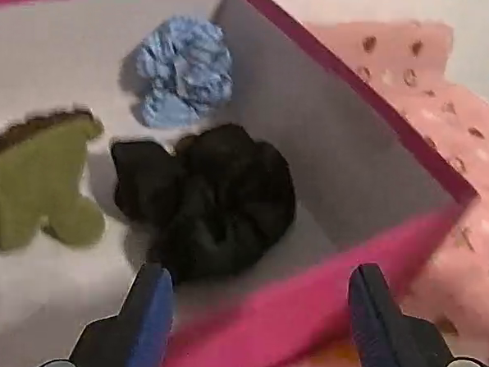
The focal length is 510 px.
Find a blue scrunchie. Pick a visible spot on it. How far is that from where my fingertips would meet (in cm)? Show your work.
Where the fingertips would meet: at (259, 279), depth ≈ 13.1 cm
Blue scrunchie: at (183, 61), depth ≈ 34.2 cm
Forward = object depth - fingertip depth = 34.2 - 13.1 = 21.1 cm
Right of the fingertips ≈ -5.3 cm
Down from the fingertips ≈ -9.4 cm
Straight-line distance = sqrt(forward^2 + right^2 + down^2) = sqrt(21.1^2 + (-5.3)^2 + (-9.4)^2) = 23.7 cm
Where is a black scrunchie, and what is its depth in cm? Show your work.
Pixel: (219, 201)
Edges: (126, 216), (294, 190)
Span in pixels = sqrt((294 - 126)^2 + (216 - 190)^2) = 170 px
True span ≈ 10.0 cm
Depth = focal length * true span / span in pixels = 510 * 10.0 / 170 = 30.0 cm
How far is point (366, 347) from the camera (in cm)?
9.7
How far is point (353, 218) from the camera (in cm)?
30.0
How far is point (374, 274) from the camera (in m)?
0.11
